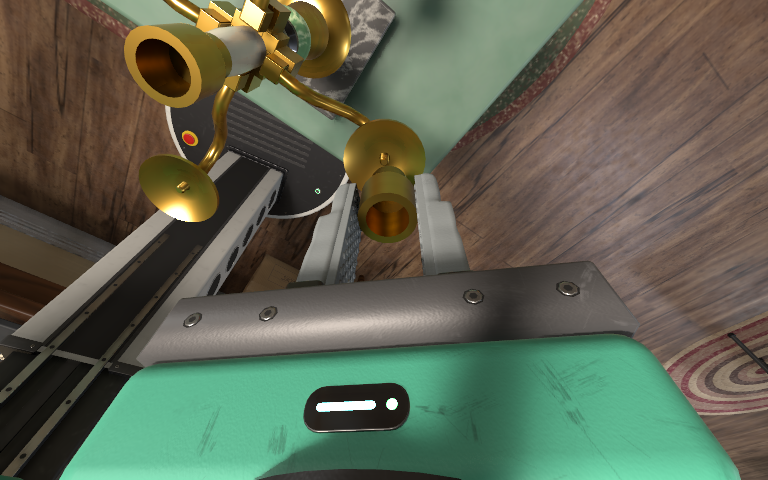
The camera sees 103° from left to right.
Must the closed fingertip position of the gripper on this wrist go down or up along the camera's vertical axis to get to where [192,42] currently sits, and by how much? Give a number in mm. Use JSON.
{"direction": "up", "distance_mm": 55}

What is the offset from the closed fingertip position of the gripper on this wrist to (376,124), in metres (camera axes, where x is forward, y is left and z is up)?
(0.026, 0.007, 0.047)

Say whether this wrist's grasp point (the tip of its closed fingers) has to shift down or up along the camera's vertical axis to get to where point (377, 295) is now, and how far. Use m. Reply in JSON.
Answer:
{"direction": "down", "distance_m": 0.037}

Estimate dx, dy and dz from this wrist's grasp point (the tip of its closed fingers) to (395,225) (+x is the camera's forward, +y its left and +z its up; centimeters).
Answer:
(-0.3, -0.4, -1.6)

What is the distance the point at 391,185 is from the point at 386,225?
0.025m

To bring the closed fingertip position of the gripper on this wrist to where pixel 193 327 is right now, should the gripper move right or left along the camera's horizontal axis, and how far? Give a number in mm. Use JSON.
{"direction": "left", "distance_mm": 50}

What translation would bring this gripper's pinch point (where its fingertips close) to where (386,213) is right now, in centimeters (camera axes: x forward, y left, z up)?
(0.8, 0.1, -0.9)

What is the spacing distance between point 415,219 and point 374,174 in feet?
0.135

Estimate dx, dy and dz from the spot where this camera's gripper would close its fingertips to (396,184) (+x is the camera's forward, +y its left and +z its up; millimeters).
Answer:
(-17, -4, 3)

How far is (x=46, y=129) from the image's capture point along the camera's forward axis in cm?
124.2

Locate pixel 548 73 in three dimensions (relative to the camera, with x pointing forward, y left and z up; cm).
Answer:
(104.5, -55.9, 56.5)

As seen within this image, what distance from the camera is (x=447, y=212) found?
0.403ft

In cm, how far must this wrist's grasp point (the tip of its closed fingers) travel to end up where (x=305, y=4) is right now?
23.4

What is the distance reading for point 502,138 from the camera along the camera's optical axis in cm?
118.8

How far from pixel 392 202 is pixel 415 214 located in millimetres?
25

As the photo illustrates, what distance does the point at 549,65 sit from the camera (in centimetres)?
103.4

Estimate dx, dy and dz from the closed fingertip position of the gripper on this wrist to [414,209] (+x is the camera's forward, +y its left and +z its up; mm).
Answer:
(-19, -12, -9)

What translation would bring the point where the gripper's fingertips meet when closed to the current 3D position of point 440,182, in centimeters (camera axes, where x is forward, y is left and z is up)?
(114.7, -23.8, 22.1)

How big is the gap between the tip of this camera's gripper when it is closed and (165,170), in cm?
17.0

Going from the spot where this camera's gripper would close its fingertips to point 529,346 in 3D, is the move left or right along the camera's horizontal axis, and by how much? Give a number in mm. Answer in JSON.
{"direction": "right", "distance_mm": 26}
